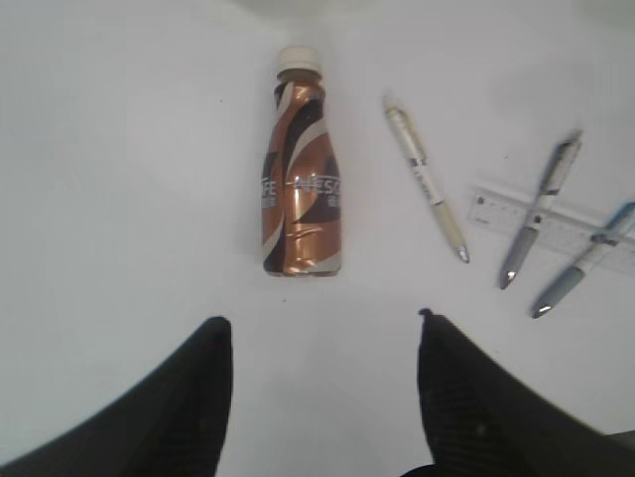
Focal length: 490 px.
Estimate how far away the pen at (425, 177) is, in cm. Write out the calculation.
Physical size ≈ 14.5 cm
Opposite edges: (389, 97), (463, 261)
Size in pixels = √((463 − 389)² + (261 − 97)²) = 180 px
Distance = focal length × physical size / size in pixels = 490 × 14.5 / 180 = 39.5 cm
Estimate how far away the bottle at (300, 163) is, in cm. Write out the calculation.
Physical size ≈ 16.1 cm
Opposite edges: (298, 47), (302, 275)
Size in pixels = √((302 − 298)² + (275 − 47)²) = 228 px
Distance = focal length × physical size / size in pixels = 490 × 16.1 / 228 = 34.6 cm
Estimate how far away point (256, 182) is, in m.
0.38
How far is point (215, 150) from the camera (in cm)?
37.5
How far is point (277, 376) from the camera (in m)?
0.38
